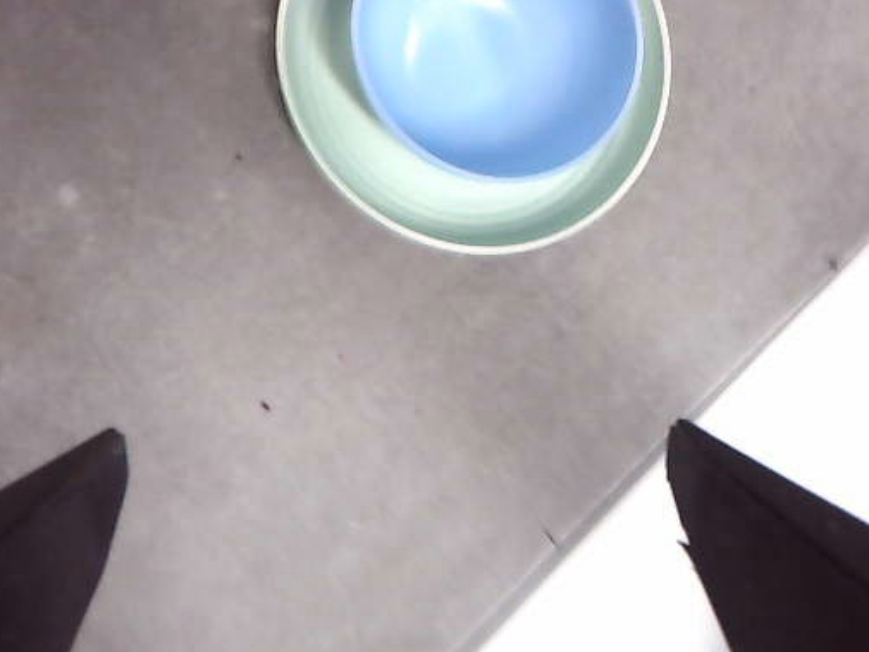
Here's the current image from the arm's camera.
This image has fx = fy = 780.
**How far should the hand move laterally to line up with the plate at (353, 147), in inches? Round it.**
1 inch left

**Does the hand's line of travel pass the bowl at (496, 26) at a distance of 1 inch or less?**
no

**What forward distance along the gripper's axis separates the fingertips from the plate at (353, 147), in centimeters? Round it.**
roughly 28 centimeters

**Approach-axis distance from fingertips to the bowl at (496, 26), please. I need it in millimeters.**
roughly 320 millimeters

